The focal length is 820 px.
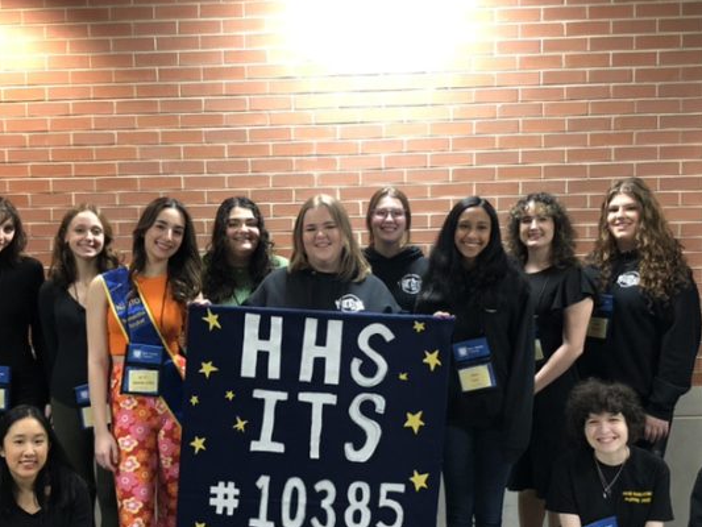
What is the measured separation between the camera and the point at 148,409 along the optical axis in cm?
294

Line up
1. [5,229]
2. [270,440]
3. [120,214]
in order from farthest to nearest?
[120,214]
[5,229]
[270,440]

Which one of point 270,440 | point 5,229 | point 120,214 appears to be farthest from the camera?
point 120,214

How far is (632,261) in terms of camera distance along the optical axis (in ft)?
11.4

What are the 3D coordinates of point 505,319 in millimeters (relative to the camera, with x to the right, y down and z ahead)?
(562, 208, 3035)

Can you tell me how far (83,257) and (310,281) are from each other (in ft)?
3.25

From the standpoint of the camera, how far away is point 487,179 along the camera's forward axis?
166 inches

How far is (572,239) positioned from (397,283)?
0.72 m

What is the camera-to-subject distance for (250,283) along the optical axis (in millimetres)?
3366

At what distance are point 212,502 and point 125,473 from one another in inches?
14.7

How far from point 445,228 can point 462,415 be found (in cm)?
70

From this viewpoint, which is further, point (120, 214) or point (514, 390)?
point (120, 214)

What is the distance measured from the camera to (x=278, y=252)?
168 inches

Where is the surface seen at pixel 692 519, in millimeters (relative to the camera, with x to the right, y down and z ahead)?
(1262, 952, 3049)

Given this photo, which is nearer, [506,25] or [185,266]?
[185,266]

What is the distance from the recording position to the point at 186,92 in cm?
419

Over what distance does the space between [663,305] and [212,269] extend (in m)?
1.83

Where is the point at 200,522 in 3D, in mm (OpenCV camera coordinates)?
(-522, 899, 2774)

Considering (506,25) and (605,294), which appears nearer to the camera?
(605,294)

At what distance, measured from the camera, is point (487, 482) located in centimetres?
307

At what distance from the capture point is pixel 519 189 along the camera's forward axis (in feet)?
13.8

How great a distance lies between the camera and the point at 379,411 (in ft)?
9.14

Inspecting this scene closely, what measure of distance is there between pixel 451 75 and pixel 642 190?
3.95 feet
